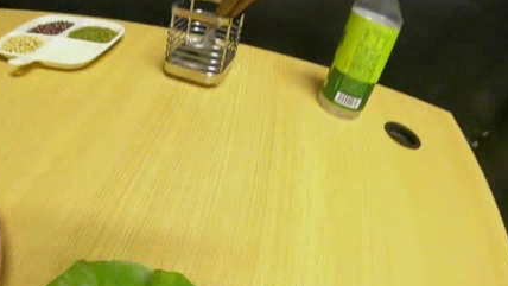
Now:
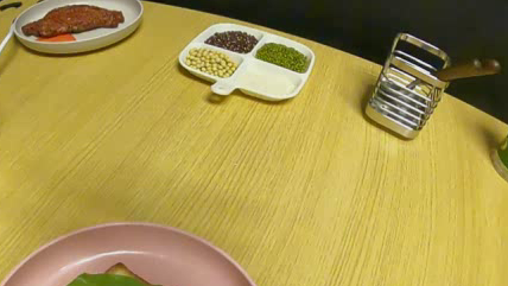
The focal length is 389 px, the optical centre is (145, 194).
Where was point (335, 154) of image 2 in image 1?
[122, 104]
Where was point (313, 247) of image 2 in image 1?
[81, 178]
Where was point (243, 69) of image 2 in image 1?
[48, 46]
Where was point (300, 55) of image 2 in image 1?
[111, 31]
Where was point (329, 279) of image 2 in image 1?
[94, 204]
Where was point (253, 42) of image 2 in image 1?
[68, 26]
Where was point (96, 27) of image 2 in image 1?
out of view
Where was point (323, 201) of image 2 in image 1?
[99, 140]
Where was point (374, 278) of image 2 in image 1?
[148, 202]
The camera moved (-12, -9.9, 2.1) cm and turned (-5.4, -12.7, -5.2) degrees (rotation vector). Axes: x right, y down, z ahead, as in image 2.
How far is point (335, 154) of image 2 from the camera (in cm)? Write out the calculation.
In image 1: (122, 104)
Lens distortion: too large to triangulate
Depth ≈ 36.7 cm
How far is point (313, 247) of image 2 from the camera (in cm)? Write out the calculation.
In image 1: (81, 178)
Lens distortion: too large to triangulate
Depth ≈ 30.3 cm
